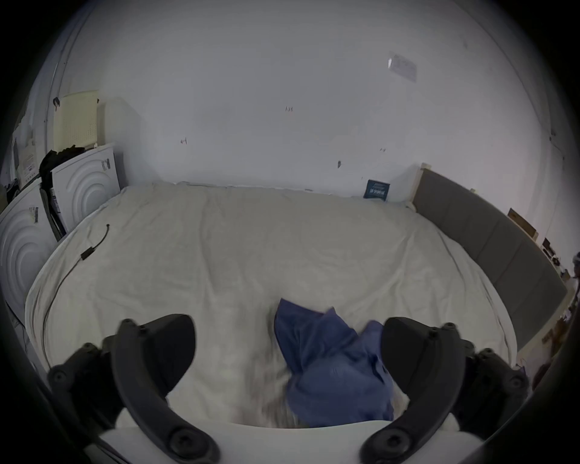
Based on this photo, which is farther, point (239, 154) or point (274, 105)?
point (239, 154)

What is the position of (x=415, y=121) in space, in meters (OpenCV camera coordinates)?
(0.819, -0.733, 0.771)

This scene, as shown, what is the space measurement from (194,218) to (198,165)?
57.0 centimetres

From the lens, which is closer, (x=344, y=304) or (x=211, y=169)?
(x=344, y=304)

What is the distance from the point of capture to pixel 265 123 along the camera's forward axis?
828 millimetres

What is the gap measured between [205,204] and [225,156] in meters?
0.419

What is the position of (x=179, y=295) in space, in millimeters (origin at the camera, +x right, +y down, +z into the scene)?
(-242, 138, 310)

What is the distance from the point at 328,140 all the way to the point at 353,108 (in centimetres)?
25.8

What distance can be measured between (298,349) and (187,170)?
1143 millimetres

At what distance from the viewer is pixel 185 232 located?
492mm

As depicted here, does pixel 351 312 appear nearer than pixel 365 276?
Yes

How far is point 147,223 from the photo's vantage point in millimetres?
502

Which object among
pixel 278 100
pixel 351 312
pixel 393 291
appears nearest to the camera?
pixel 351 312

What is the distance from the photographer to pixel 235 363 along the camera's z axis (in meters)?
0.228

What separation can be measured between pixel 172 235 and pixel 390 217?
95.3 centimetres

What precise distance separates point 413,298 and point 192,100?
4.511 ft

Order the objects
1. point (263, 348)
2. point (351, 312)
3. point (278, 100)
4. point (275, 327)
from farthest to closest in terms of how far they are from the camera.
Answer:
1. point (278, 100)
2. point (351, 312)
3. point (275, 327)
4. point (263, 348)

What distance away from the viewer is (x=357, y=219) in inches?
28.45

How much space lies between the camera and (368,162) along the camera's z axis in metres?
0.952

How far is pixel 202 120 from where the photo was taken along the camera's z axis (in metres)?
0.789

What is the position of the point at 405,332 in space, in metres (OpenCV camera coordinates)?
(0.054, 0.046, 0.060)

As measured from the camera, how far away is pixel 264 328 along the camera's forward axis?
0.957ft

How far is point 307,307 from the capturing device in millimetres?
344
